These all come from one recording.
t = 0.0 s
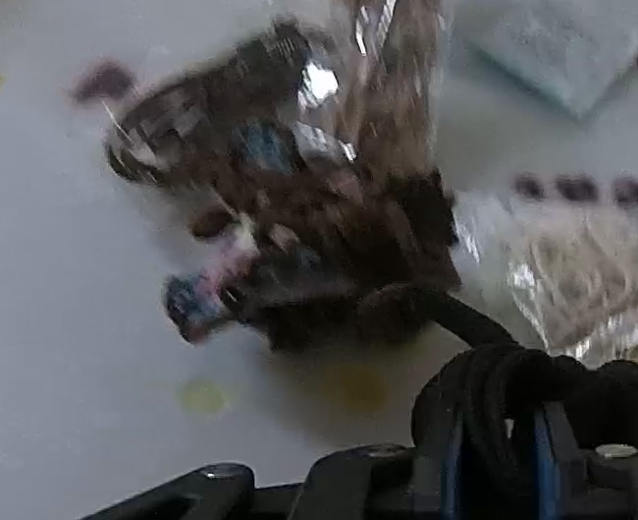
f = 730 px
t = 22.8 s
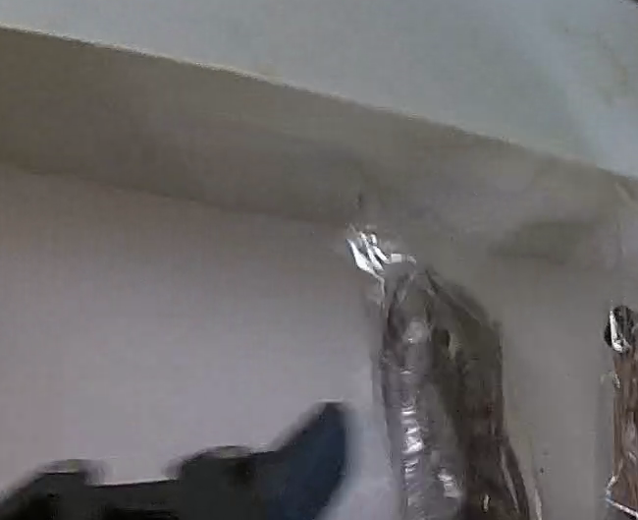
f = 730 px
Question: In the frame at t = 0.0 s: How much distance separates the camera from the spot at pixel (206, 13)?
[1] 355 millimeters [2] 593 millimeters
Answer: [1]

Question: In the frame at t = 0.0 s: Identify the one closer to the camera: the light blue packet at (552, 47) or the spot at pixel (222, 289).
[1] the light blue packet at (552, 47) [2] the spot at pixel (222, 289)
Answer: [2]

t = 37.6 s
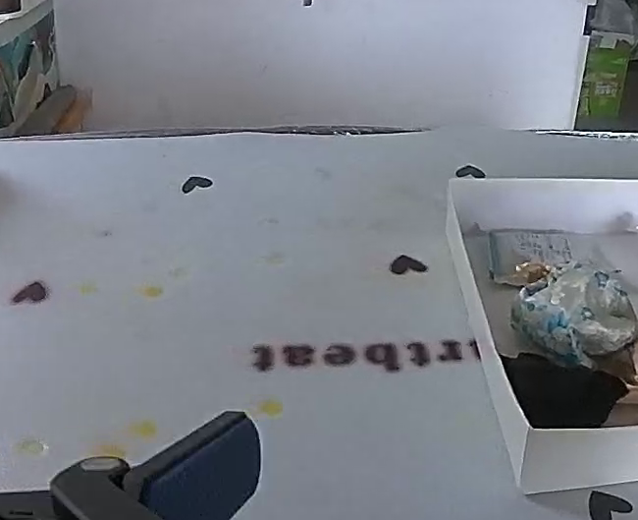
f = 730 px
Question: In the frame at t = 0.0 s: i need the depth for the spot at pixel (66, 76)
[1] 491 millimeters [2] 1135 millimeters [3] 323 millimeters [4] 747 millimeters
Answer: [3]

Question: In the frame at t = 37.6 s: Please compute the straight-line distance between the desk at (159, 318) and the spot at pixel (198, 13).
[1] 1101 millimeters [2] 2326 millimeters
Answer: [1]

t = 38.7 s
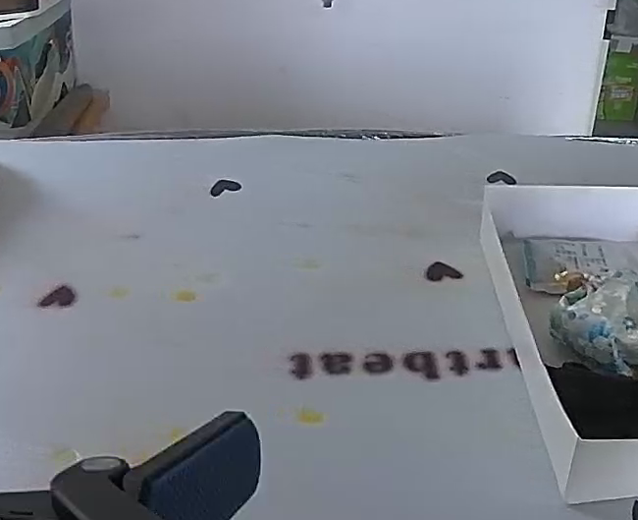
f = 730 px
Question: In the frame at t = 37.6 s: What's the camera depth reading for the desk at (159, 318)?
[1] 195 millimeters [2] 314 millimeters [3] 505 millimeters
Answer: [3]

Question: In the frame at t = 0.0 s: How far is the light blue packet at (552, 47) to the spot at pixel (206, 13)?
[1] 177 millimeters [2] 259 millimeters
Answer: [1]

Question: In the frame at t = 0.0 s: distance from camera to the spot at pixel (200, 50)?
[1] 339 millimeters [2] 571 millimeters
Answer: [1]

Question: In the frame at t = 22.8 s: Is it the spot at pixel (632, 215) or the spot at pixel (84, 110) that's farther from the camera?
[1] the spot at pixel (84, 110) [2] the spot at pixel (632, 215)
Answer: [2]

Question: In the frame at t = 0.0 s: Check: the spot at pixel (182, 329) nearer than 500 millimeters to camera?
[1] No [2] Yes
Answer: [2]

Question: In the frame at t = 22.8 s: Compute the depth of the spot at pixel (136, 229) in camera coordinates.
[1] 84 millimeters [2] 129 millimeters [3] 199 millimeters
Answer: [3]

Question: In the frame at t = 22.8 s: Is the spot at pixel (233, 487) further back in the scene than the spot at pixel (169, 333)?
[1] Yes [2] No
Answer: [2]

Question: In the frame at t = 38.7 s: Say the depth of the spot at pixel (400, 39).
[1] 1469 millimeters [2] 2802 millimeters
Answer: [1]

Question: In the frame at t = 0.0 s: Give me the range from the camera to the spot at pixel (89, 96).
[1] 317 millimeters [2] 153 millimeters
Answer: [1]

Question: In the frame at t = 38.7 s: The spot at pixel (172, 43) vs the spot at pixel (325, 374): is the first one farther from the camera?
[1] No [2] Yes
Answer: [2]

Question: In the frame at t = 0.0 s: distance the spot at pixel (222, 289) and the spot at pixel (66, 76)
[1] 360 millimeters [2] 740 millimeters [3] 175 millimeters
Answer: [3]

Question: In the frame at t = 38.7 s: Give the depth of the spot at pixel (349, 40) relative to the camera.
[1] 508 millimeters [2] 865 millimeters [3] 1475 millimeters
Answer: [3]

